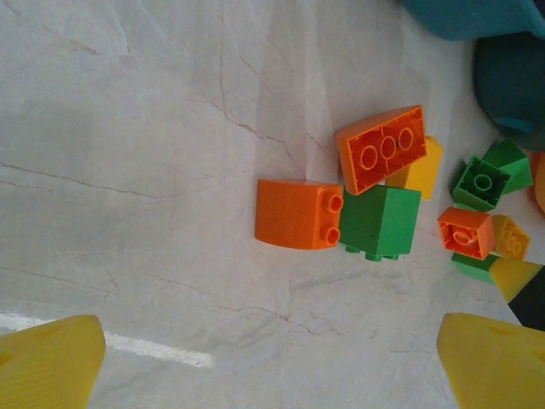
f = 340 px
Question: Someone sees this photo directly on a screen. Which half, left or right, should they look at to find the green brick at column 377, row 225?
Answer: Right

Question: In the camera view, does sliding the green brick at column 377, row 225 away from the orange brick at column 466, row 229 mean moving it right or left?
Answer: Left

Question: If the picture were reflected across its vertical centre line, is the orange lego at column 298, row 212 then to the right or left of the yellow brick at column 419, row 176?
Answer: Right

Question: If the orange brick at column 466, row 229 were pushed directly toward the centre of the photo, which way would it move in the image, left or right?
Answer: Left

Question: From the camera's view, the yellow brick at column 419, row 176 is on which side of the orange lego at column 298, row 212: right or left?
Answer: Right

